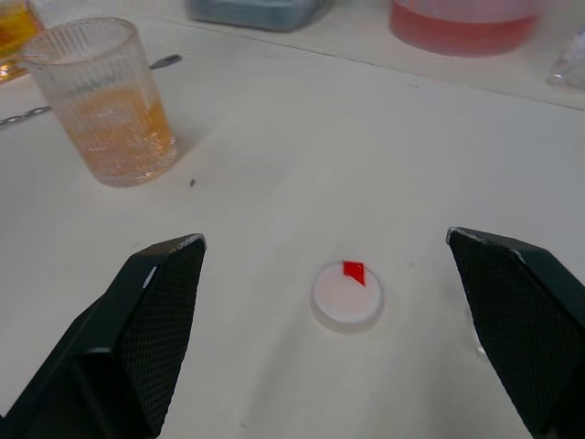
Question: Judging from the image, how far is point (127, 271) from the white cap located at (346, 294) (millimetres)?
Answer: 134 mm

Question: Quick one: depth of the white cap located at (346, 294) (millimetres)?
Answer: 186 mm

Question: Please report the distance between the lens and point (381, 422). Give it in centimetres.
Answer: 15.3 cm

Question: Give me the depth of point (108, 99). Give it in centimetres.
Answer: 21.4 cm

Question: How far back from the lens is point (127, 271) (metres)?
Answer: 0.070 m

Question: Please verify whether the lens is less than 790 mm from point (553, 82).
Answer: yes

